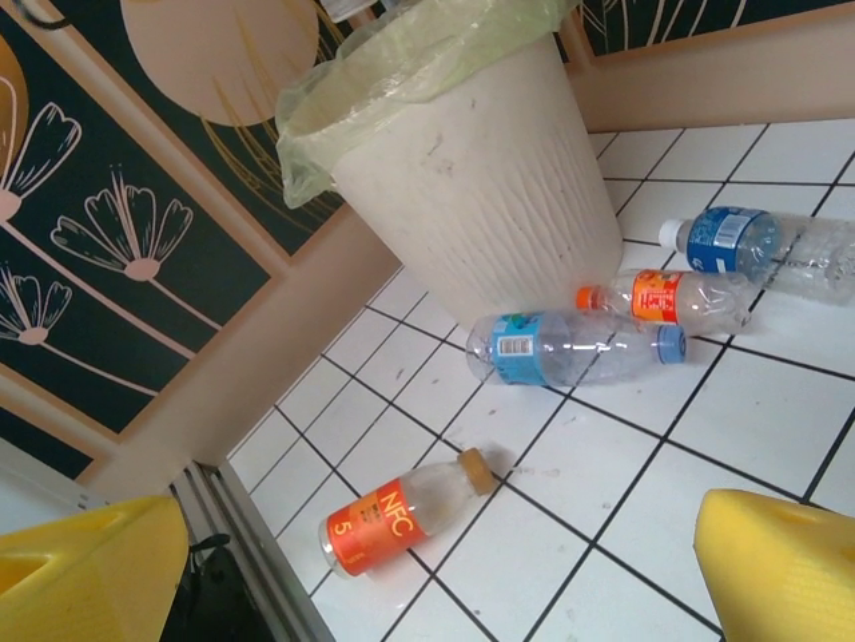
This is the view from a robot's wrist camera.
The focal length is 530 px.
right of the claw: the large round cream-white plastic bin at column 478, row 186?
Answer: Yes.
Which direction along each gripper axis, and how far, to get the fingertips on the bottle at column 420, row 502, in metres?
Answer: Left: 0.009 metres, then down: 0.262 metres, then forward: 0.268 metres.
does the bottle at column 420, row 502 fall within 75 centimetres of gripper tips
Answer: Yes.
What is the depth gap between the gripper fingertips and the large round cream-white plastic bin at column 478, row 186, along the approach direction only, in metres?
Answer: 0.375 metres.
